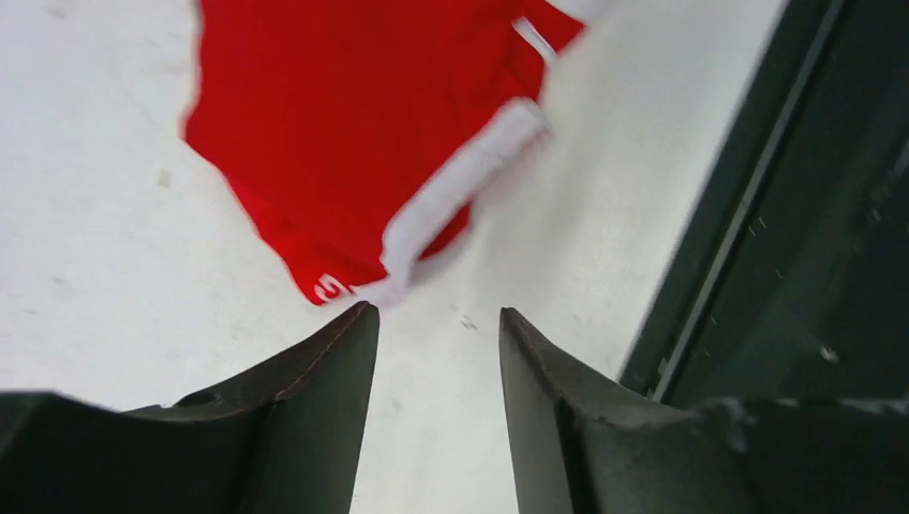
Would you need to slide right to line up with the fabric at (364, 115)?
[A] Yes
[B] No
[B] No
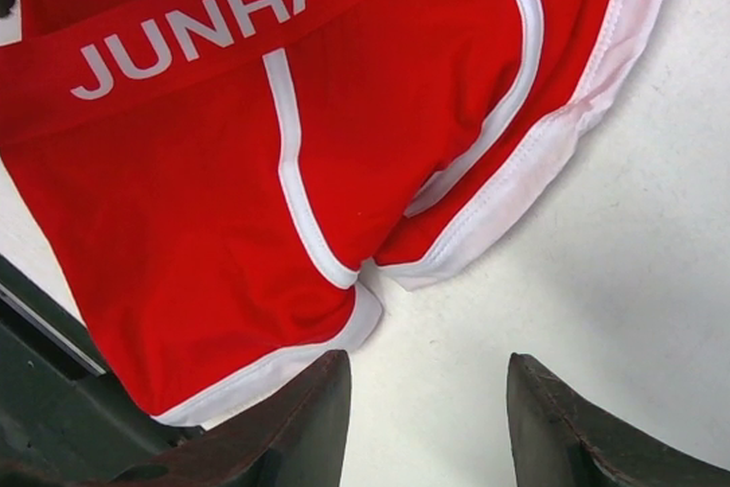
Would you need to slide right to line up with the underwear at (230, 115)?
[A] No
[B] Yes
[A] No
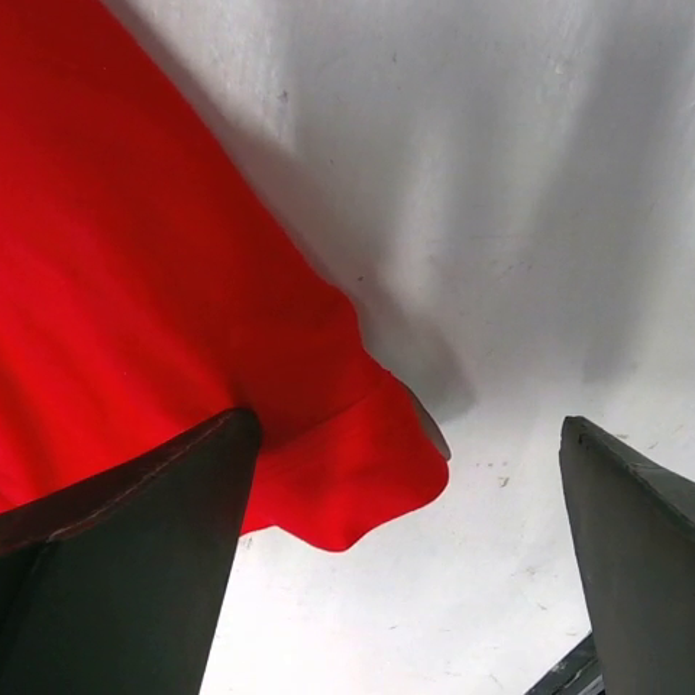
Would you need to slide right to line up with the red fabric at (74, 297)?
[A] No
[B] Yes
[A] No
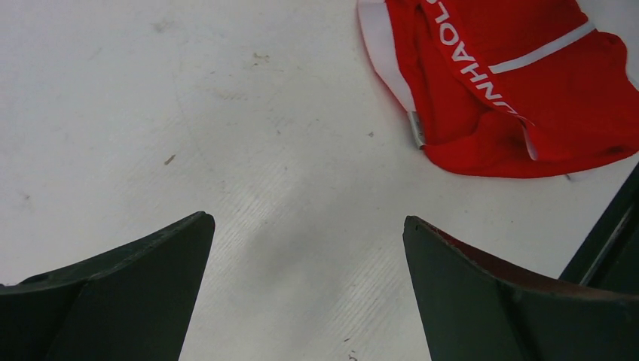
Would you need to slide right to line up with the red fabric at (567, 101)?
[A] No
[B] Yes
[B] Yes
